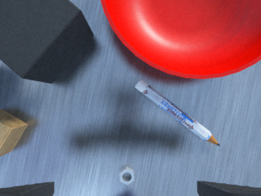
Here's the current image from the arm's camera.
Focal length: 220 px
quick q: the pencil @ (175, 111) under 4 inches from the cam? no
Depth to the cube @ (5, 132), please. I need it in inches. 6.8 inches
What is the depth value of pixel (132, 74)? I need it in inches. 7.9 inches
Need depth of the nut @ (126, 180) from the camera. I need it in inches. 7.8 inches
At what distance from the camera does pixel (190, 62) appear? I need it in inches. 7.3 inches
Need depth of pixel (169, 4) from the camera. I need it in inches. 7.8 inches
